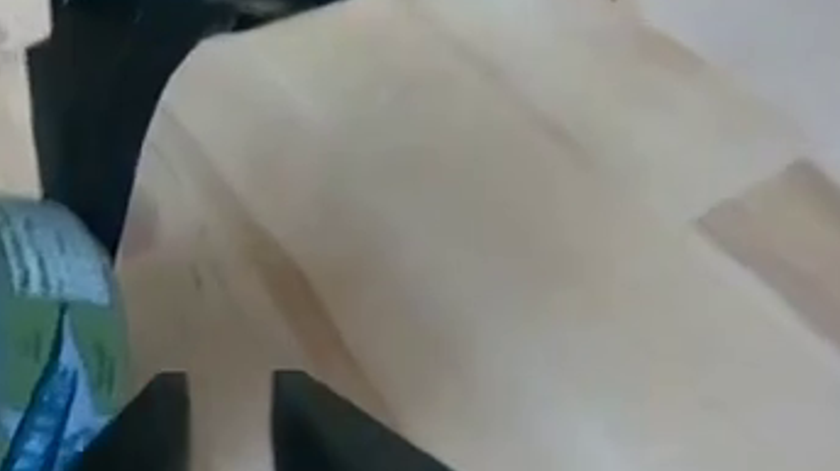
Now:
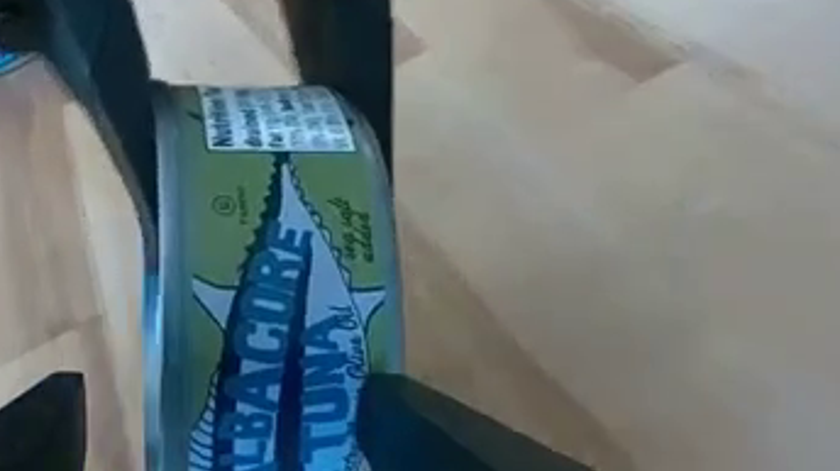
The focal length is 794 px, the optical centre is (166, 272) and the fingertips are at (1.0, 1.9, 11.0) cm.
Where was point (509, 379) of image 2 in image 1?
[259, 273]
